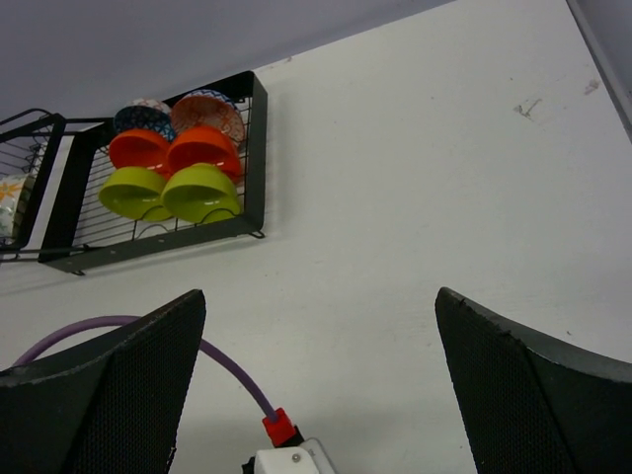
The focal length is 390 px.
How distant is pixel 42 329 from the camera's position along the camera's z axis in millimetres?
669

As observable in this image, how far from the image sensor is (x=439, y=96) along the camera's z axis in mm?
568

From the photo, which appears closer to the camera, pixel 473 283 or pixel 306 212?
pixel 473 283

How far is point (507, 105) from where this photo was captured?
524 mm

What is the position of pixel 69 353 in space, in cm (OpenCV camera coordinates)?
(-5.9, 2.5, 8.9)

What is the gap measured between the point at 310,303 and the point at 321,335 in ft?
0.148

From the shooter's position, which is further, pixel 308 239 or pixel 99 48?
pixel 99 48

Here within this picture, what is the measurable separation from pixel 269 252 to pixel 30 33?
59.5cm

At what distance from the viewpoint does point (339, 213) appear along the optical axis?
550 millimetres

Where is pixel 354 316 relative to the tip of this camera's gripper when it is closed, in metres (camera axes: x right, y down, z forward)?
(0.039, 0.074, 0.337)

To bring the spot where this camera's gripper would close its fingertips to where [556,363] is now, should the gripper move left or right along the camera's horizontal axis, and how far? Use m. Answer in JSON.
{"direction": "right", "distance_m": 0.048}

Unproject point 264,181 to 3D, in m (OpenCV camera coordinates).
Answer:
(-0.089, -0.093, 0.582)

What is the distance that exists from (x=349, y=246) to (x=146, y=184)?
315 mm

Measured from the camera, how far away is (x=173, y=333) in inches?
4.66

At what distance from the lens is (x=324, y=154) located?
1.969ft

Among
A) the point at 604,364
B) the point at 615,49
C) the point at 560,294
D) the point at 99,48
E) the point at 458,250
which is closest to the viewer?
the point at 604,364

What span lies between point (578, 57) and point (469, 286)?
1.150 feet

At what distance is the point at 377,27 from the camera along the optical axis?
68.8cm

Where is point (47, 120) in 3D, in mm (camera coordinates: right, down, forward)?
(-505, -224, 702)

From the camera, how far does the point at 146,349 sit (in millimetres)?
101

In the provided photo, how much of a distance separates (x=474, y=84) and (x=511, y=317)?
33.6 cm

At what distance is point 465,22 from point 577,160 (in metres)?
0.296

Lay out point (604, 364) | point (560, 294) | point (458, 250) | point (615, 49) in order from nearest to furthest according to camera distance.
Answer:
point (604, 364) < point (560, 294) < point (458, 250) < point (615, 49)

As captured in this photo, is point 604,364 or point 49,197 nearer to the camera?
point 604,364

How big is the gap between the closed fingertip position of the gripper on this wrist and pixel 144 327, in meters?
0.065

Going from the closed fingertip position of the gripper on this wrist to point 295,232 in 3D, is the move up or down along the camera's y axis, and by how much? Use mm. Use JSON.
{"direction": "up", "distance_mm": 33}

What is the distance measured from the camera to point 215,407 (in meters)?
0.503
